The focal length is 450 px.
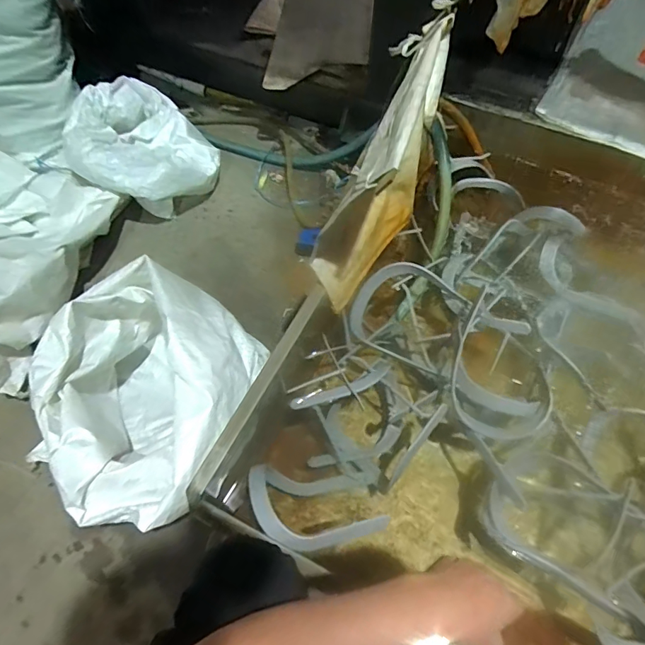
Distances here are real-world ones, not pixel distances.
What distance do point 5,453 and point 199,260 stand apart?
53.9 cm

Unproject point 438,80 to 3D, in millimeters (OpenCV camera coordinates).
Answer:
(216, -449, 839)

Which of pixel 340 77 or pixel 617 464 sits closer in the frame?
pixel 617 464

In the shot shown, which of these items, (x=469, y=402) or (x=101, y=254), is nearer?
(x=469, y=402)

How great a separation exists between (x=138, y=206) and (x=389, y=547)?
892 mm

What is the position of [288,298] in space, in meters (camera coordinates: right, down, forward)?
(-0.074, -0.051, 0.977)

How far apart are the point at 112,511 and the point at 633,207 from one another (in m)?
1.04

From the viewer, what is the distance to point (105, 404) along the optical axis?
81.9 cm

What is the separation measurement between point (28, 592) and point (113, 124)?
36.24 inches

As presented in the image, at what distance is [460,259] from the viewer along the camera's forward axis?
33.52 inches

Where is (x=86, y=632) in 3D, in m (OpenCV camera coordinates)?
(-0.368, 0.484, 0.704)

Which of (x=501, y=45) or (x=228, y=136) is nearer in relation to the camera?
(x=501, y=45)

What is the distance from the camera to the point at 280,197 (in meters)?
1.16

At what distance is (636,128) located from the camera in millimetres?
845

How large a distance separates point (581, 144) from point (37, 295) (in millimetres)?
1068

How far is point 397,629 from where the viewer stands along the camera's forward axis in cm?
34.3

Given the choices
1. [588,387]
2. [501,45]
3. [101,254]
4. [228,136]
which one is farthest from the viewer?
[228,136]

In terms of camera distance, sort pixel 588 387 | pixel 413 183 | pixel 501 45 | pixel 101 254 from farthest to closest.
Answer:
pixel 101 254 → pixel 413 183 → pixel 588 387 → pixel 501 45

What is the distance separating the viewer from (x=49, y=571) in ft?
2.42

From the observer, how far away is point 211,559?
0.40 meters

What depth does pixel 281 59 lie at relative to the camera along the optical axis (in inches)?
42.35

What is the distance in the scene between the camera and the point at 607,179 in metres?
0.89

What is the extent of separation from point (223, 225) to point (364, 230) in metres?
0.48
